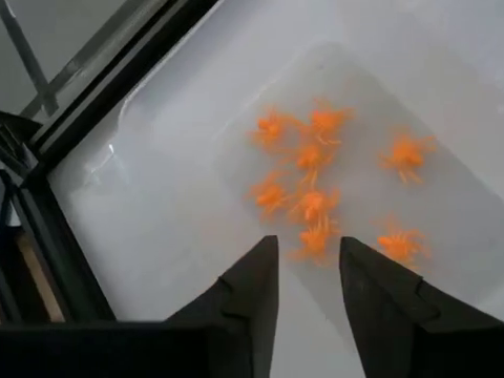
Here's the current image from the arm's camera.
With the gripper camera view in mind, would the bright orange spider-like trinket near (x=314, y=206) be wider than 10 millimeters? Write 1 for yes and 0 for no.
1
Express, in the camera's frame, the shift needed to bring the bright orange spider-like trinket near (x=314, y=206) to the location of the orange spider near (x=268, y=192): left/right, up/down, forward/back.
Left 27 millimeters, then up 8 millimeters, then forward 11 millimeters.
